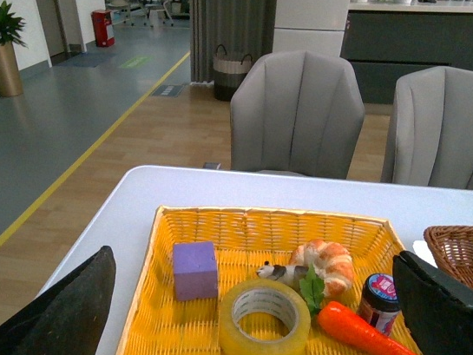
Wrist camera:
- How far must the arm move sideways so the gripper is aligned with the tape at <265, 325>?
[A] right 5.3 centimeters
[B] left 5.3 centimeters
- [A] right 5.3 centimeters
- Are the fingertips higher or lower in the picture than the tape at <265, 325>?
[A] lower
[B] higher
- [B] higher
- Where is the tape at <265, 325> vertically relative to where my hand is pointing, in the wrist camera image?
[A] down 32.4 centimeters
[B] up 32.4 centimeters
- [A] down 32.4 centimeters
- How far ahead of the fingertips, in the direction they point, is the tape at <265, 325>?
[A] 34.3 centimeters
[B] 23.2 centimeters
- [B] 23.2 centimeters
